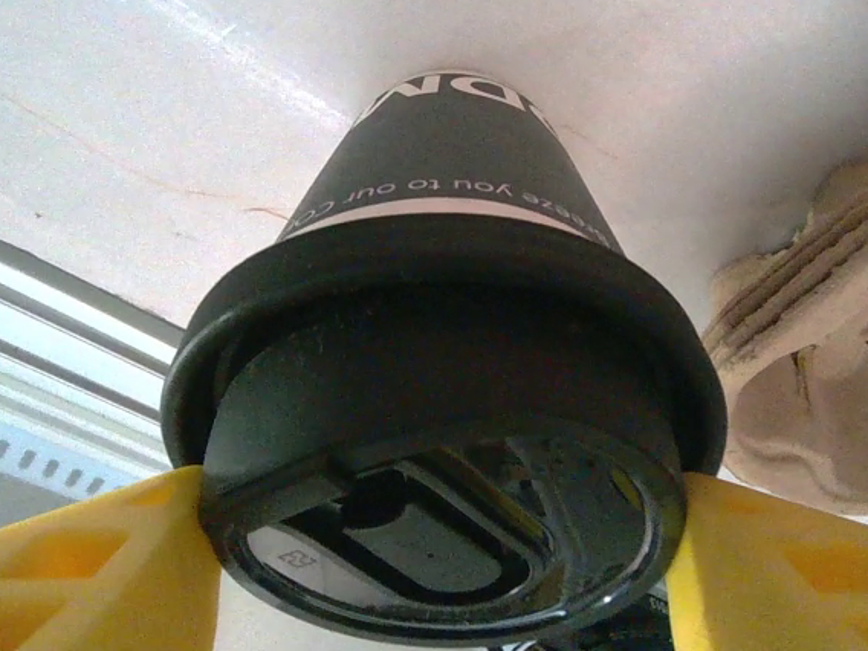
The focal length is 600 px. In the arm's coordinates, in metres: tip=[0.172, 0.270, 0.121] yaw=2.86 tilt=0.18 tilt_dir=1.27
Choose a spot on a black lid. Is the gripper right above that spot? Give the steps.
Black lid: at (442, 529)
Going straight down, the gripper lands at: (447, 499)
Gap right in the image ≈ -0.001 m
Gap up in the image ≈ 0.005 m, after correcting for the viewing angle (in raw pixels, the point is below the landing spot)
Image right, in the arm's axes = (cos(yaw), sin(yaw)) = (cos(2.86), sin(2.86)) = (-0.961, 0.278)
Image up, in the arm's axes = (-sin(yaw), cos(yaw)) = (-0.278, -0.961)
Move = gap right · image right + gap up · image up = -0.001 · (-0.961, 0.278) + 0.005 · (-0.278, -0.961) = (0.000, -0.005) m
New position = tip + move = (0.172, 0.270) + (0.000, -0.005) = (0.172, 0.265) m
Length of the move = √(0.000² + (-0.005)²) = 0.005 m
Lined up (within 0.02 m)? 0.005 < 0.02, so yes
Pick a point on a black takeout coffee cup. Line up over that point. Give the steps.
Black takeout coffee cup: at (457, 178)
Going straight down, the gripper lands at: (447, 499)
Gap right in the image ≈ 0.001 m
Gap up in the image ≈ 0.041 m
Image right, in the arm's axes = (cos(yaw), sin(yaw)) = (cos(2.86), sin(2.86)) = (-0.961, 0.278)
Image up, in the arm's axes = (-sin(yaw), cos(yaw)) = (-0.278, -0.961)
Move = gap right · image right + gap up · image up = 0.001 · (-0.961, 0.278) + 0.041 · (-0.278, -0.961) = (-0.012, -0.039) m
New position = tip + move = (0.172, 0.270) + (-0.012, -0.039) = (0.160, 0.231) m
Length of the move = √((-0.012)² + (-0.039)²) = 0.041 m
Lined up before the move (within 0.02 m)? 0.041 ≥ 0.02, so no
